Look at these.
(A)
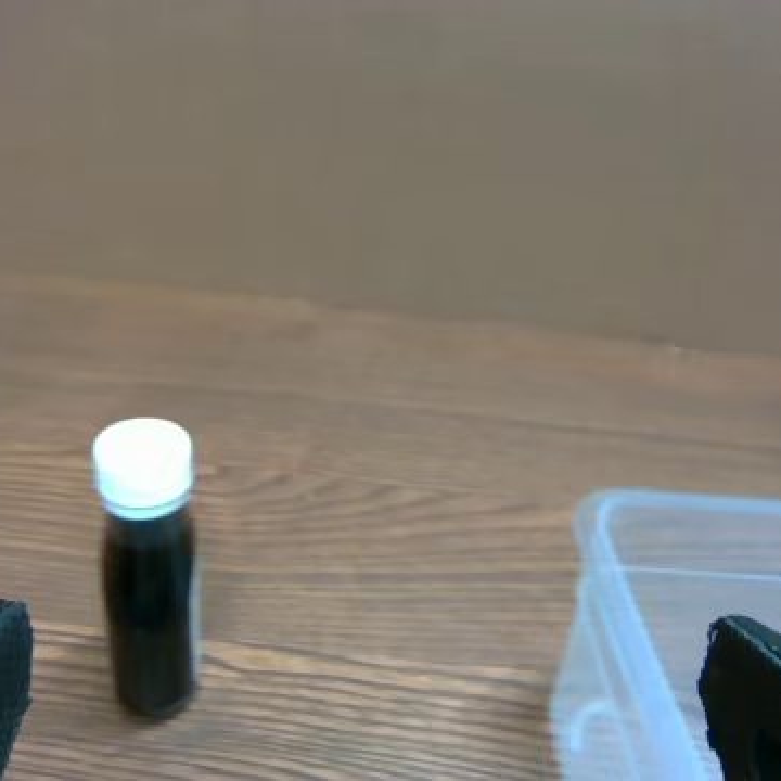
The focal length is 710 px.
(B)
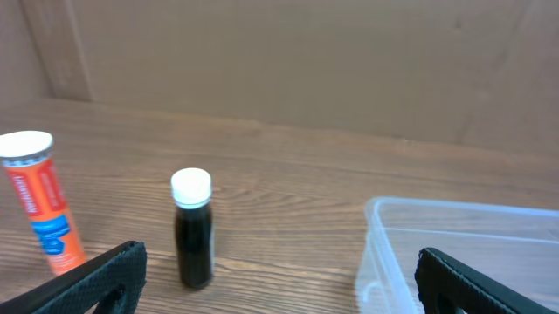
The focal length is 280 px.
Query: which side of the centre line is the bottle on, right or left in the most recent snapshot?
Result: Left
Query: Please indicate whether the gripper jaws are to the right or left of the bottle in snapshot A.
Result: Right
